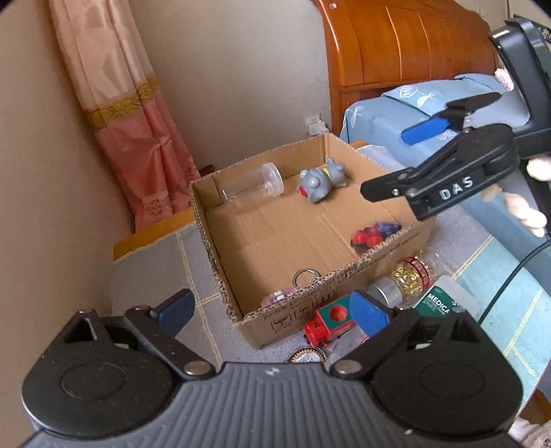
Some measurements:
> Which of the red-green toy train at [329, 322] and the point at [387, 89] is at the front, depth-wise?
the red-green toy train at [329, 322]
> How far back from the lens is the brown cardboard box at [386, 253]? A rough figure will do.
23 centimeters
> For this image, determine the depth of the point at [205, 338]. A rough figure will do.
27 centimeters
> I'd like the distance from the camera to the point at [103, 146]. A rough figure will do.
56 centimeters
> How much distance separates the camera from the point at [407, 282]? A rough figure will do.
24 centimeters
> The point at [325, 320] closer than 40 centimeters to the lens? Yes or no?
yes
